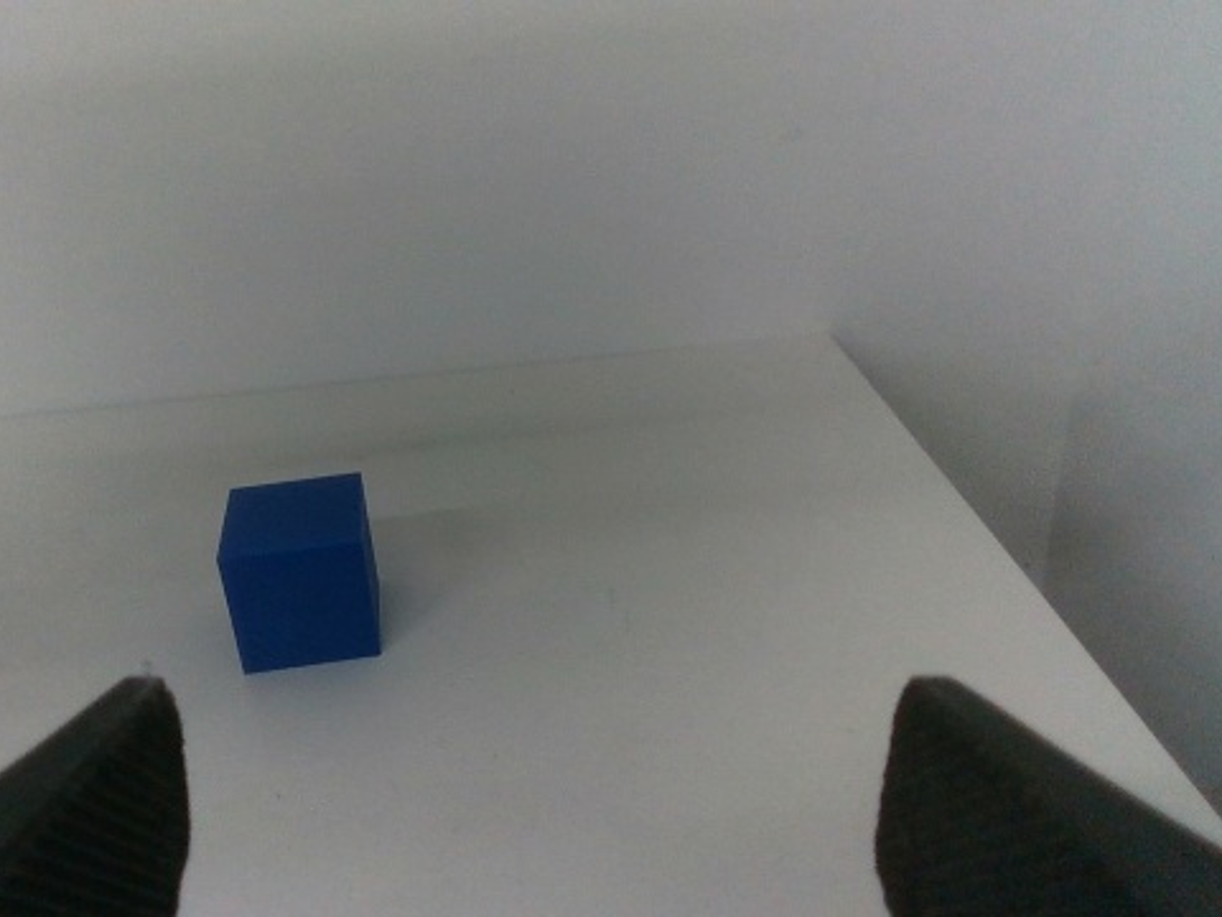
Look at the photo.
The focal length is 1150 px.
**Would you mind estimating how wide the blue cube at (296, 538) is in centimetres? Return JSON.**
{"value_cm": 5.0}

**Give me the range from the camera to the blue cube at (296, 538). I need it in centimetres. Return JSON.**
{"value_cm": 39.6}

